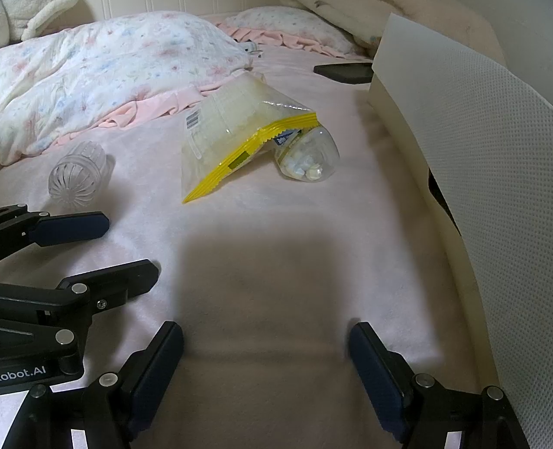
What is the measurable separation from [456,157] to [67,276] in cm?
21.3

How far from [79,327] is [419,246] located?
16.8cm

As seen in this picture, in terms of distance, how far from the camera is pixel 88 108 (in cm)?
24.6

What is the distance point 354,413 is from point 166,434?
0.245 feet

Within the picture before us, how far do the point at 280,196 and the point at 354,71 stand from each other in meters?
0.355

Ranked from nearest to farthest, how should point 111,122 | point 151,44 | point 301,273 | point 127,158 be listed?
point 301,273 < point 127,158 < point 111,122 < point 151,44

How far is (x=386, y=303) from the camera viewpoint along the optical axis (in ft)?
0.375

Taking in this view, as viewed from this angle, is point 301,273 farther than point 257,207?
No

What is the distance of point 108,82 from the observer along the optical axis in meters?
0.251

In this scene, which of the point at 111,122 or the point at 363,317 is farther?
the point at 111,122

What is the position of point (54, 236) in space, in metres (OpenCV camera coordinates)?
(-0.137, 0.003, 0.124)

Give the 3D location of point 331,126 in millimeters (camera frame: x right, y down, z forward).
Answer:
(50, -91, 232)

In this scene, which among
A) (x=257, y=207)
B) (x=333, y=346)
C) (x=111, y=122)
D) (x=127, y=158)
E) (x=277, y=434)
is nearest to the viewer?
(x=277, y=434)

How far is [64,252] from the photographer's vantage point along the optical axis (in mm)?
134

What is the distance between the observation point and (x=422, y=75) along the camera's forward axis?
0.394ft

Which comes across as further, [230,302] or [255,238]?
[255,238]

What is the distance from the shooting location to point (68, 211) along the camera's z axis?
0.160 m

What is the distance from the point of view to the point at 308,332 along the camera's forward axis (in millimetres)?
106

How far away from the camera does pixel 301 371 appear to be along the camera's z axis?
0.309 ft

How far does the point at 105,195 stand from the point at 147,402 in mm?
161

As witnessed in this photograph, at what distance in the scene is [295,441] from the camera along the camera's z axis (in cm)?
7.4

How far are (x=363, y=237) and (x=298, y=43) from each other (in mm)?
560

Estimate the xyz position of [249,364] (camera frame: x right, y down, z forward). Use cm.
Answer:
(-1.1, 5.6, 9.7)
